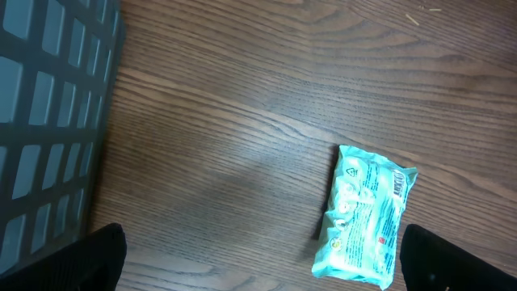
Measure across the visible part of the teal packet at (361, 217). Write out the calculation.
True size ≈ 6.8 cm
Edges: (327, 210), (398, 226)
Apparent size = √((398 − 327)² + (226 − 210)²) = 73 px
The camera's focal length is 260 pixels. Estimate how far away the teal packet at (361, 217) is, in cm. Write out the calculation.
Depth = focal length × true size ÷ apparent size = 260 × 6.8 ÷ 73 = 24.2 cm
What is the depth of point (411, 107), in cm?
28.0
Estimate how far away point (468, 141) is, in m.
0.286
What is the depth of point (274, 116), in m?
0.266
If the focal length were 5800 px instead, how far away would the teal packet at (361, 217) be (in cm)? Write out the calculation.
Depth = focal length × true size ÷ apparent size = 5800 × 6.8 ÷ 73 = 540.3 cm
